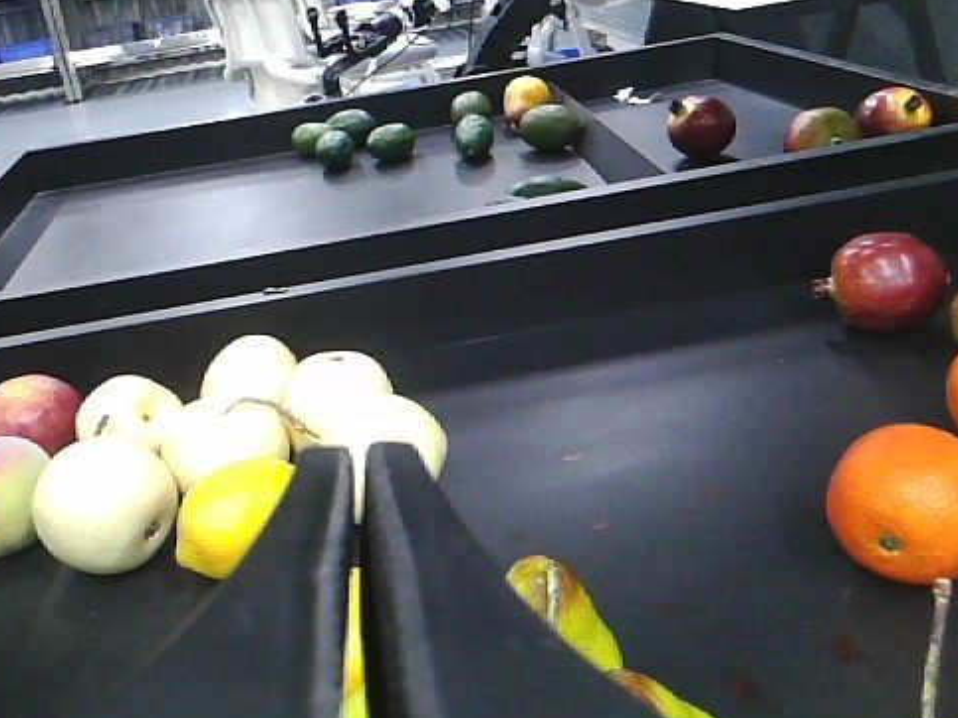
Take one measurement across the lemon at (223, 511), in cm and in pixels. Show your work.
Real size ~ 7.6 cm
Endpoints: (190, 568), (257, 456)
Size in the image = sqrt((257 - 190)**2 + (568 - 456)**2) = 131 px
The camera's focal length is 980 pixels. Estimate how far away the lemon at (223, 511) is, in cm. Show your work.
Distance from the camera = focal length * real size / size in the image = 980 * 7.6 / 131 = 56.9 cm
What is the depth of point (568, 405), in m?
0.73
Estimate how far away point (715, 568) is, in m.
0.54
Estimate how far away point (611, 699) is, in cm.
6.9
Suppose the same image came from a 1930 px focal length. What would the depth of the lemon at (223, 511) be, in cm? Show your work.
Distance from the camera = focal length * real size / size in the image = 1930 * 7.6 / 131 = 112.0 cm
